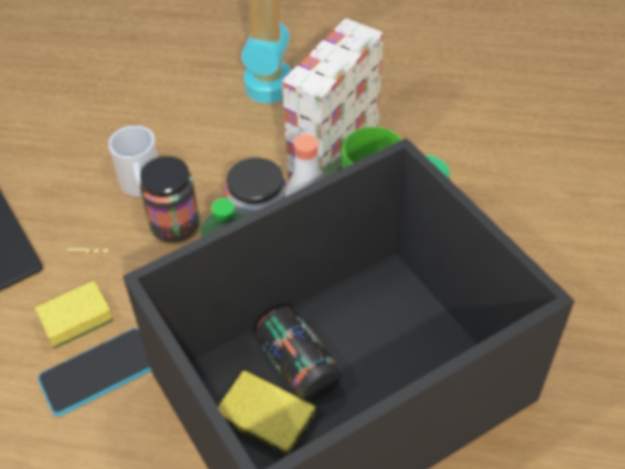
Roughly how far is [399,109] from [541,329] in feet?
1.994

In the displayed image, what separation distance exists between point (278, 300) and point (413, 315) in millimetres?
187

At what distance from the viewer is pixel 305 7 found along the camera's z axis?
166.2cm

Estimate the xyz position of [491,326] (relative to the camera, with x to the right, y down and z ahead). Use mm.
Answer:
(226, 115, 1126)

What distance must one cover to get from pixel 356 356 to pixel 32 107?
0.741 m

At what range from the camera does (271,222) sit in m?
1.064

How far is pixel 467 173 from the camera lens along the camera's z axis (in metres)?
1.384

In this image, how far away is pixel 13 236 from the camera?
51.27 inches

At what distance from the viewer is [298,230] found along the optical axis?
3.633 feet

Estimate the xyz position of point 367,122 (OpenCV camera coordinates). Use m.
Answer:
(0.084, -0.173, 1.352)

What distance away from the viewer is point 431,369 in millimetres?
1161

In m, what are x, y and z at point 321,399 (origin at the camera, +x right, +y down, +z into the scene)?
(0.011, 0.211, 1.135)

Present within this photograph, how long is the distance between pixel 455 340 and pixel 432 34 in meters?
0.652

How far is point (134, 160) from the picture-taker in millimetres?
1305

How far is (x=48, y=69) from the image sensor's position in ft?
5.135

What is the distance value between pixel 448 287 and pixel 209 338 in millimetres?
325

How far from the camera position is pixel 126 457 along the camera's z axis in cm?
109.1
